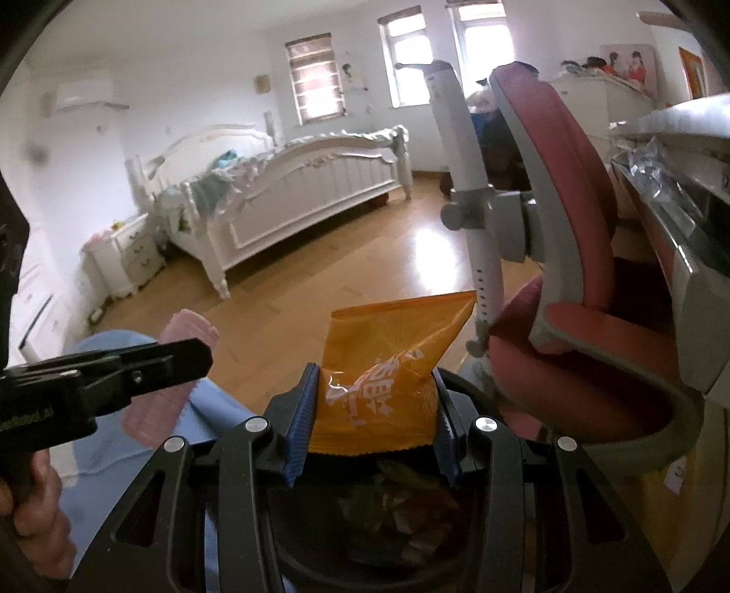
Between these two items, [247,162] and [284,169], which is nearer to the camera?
[247,162]

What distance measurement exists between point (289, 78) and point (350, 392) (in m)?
4.41

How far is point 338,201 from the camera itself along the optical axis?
6.439 feet

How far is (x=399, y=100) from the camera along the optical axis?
2962mm

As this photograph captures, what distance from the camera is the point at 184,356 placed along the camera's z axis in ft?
0.34

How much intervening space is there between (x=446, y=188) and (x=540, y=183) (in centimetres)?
249.1

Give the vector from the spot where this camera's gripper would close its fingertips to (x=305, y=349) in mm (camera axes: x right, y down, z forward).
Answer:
(-244, 141, 940)

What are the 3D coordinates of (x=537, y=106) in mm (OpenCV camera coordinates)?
(166, -193, 188)

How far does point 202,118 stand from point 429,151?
287.9 cm

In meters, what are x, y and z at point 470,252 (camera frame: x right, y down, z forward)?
(0.205, -0.101, 0.532)

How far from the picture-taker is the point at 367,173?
6.833 ft

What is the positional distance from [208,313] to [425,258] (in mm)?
1249

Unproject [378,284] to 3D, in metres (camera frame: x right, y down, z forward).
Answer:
(0.050, -0.090, 1.371)

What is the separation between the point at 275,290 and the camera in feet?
4.85

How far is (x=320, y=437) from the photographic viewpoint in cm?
9.9

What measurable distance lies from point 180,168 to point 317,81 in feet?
7.28

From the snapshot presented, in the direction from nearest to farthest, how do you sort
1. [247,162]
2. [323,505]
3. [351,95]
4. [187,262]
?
[323,505] → [247,162] → [187,262] → [351,95]

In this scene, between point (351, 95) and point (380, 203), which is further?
point (351, 95)

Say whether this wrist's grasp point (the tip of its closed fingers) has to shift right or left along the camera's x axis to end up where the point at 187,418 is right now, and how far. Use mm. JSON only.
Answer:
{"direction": "left", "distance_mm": 165}

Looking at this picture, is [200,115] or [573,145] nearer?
[573,145]

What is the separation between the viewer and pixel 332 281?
146.3 cm

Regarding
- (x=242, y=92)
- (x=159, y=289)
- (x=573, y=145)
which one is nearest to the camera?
(x=573, y=145)

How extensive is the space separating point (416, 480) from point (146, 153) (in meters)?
3.72

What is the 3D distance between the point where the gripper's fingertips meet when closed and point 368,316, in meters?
0.03

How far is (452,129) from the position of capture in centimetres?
41.5

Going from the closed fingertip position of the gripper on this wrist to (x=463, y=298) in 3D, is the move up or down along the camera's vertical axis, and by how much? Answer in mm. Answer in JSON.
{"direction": "up", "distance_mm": 39}

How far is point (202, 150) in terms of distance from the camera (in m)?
2.62
